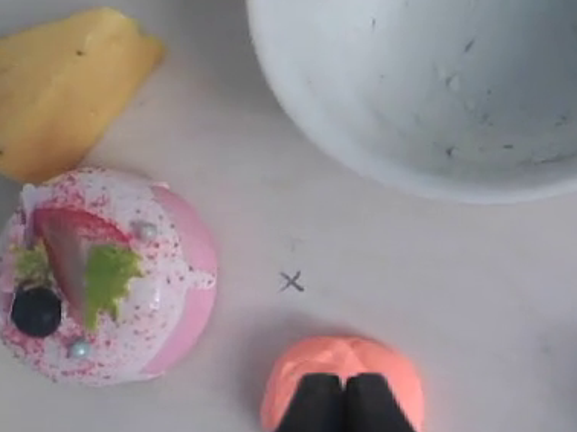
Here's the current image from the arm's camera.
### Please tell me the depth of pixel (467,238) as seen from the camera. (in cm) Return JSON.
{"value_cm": 21.8}

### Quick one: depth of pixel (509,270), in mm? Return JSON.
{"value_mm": 212}

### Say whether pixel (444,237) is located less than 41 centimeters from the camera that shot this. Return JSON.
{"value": true}

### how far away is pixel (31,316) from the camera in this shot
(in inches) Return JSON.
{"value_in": 8.7}

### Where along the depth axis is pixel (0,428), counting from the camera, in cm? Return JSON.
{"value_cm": 27.5}

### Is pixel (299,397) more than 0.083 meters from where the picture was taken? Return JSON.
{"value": true}

